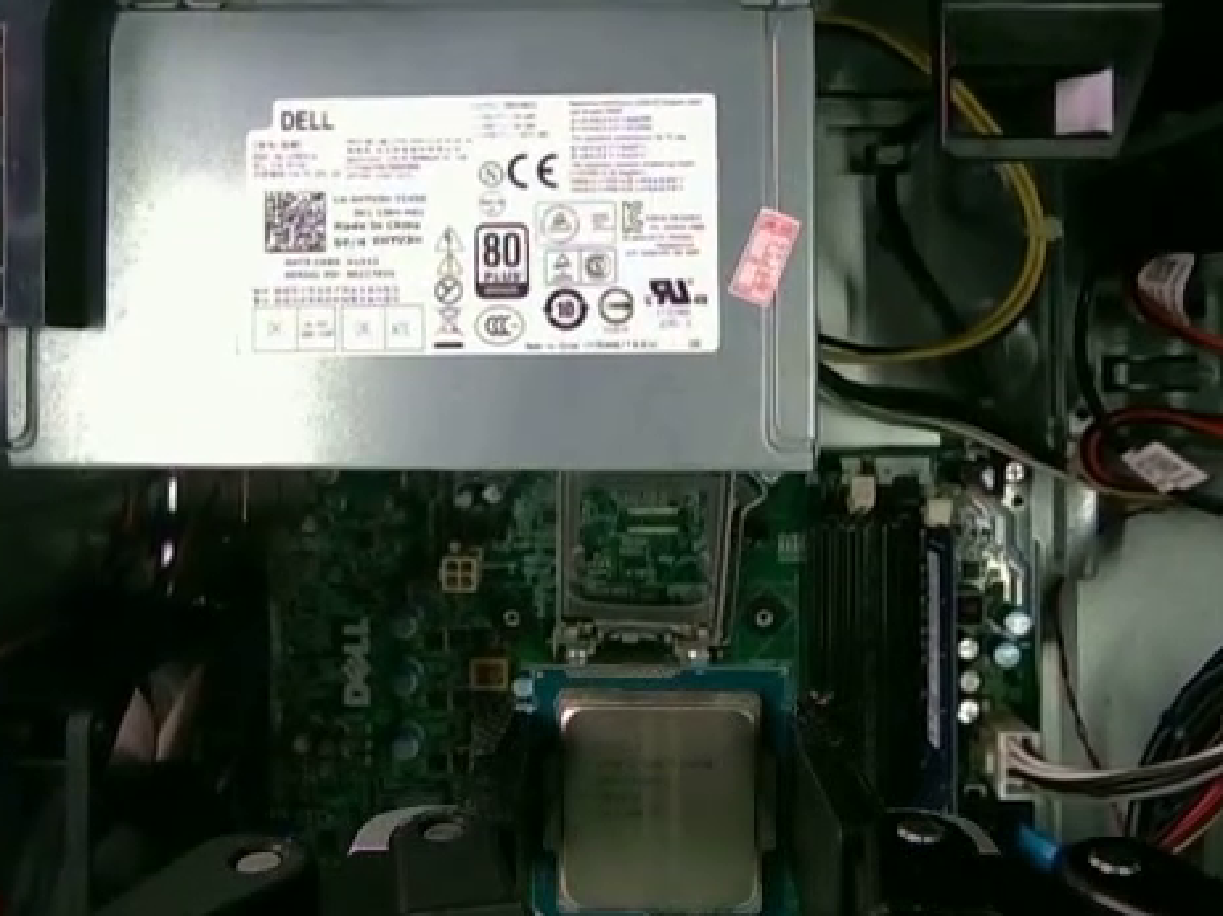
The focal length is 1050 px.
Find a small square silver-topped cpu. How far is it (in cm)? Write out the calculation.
Location: (657, 763)
Edges: (659, 692), (659, 912)
Apparent size = 912 - 692 = 220 px
Actual size ~ 3.1 cm
Depth = focal length * actual size / apparent size = 1050 * 3.1 / 220 = 14.8 cm
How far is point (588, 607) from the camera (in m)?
0.306
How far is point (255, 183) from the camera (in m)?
0.172
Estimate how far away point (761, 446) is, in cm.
17.1
